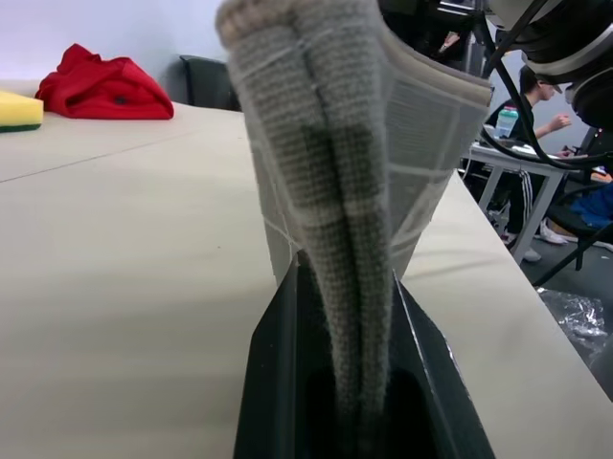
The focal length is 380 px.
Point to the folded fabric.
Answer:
(335,191)

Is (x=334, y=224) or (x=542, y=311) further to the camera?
(x=542, y=311)

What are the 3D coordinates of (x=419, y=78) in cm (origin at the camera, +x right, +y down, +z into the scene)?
(2.7, -3.6, 8.9)

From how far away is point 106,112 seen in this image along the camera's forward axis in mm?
541

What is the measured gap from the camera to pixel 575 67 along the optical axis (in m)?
0.256

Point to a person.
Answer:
(542, 91)

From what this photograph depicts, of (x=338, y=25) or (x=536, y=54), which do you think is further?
(x=536, y=54)

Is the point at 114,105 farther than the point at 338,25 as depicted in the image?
Yes

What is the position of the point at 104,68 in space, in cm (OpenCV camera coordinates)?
(-28.9, -23.4, 54.2)

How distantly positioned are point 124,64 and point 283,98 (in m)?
0.609

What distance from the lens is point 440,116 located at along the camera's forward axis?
0.099m

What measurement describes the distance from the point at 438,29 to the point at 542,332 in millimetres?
202

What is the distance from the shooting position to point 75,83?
0.517 metres

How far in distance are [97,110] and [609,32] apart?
569 millimetres

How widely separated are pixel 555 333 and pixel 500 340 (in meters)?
0.051

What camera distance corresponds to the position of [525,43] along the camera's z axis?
252mm

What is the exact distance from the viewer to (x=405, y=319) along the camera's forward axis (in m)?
0.069

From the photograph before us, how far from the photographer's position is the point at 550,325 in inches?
10.12

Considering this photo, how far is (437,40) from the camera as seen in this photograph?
21.6cm
